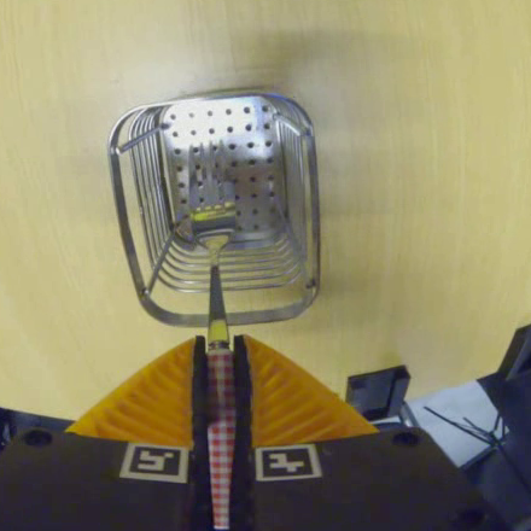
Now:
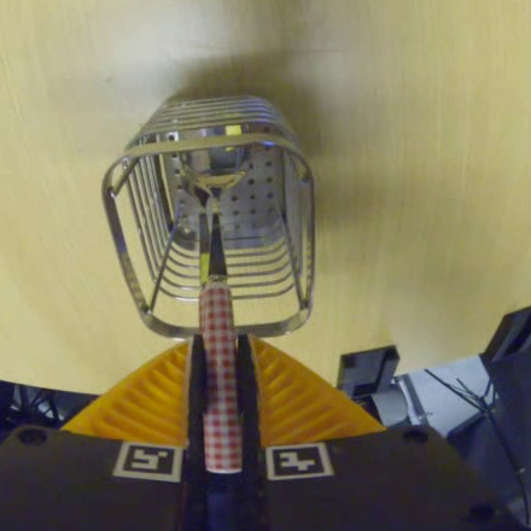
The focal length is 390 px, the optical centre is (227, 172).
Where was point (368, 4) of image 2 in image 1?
[360, 15]
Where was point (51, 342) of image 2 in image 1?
[40, 360]
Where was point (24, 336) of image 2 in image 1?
[12, 353]
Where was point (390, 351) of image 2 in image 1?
[400, 371]
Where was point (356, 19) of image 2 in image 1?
[349, 30]
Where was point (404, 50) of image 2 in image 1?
[396, 57]
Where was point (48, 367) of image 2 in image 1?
[36, 388]
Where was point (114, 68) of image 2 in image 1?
[123, 73]
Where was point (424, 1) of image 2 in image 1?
[412, 13]
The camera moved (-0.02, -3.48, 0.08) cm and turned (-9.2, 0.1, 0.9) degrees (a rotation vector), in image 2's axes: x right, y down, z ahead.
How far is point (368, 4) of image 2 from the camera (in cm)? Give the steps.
Same point in image 1: (360, 15)
Lens distortion: too large to triangulate
Depth ≈ 18.8 cm
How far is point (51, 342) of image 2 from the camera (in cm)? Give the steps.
Same point in image 1: (40, 360)
Lens distortion: too large to triangulate
Depth ≈ 31.0 cm
